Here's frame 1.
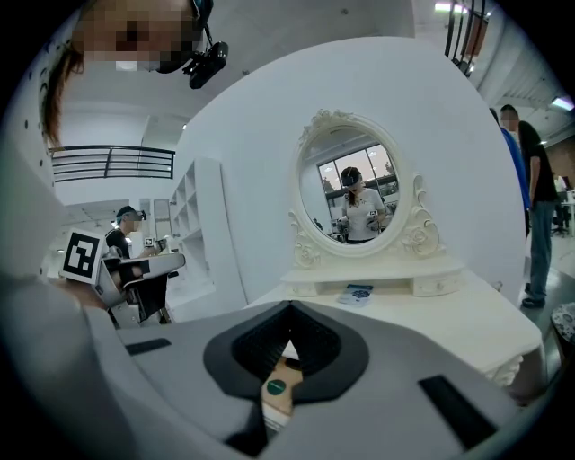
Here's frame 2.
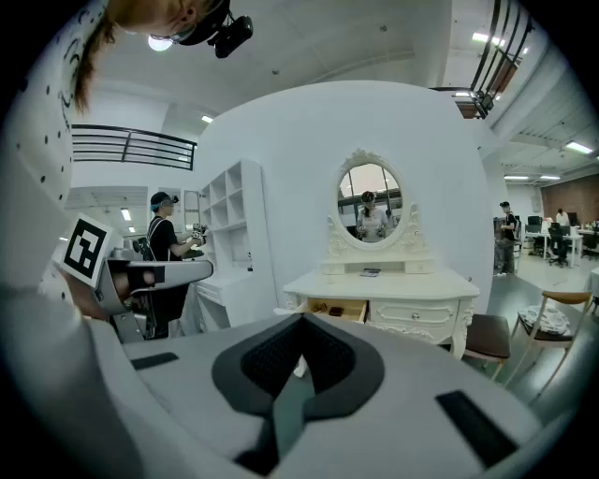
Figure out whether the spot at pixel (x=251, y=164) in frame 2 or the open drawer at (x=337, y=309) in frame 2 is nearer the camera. open drawer at (x=337, y=309) in frame 2
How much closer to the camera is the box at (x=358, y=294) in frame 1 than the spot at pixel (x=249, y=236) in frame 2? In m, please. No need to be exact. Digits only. 0.76
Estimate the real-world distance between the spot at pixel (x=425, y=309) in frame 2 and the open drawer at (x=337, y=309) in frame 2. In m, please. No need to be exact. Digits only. 0.42
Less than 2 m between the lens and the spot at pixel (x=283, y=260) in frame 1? Yes.
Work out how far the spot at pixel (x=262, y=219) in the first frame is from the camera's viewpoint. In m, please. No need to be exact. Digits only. 0.89
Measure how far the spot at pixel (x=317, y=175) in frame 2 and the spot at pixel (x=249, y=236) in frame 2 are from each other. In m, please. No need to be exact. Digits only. 0.79
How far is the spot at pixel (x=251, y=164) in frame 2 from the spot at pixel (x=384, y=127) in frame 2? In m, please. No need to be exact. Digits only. 1.23
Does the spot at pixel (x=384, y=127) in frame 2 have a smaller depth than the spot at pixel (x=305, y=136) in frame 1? No.
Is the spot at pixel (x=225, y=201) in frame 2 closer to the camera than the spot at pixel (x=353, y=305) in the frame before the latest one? No.
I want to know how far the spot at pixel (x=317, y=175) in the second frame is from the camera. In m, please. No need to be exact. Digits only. 1.08
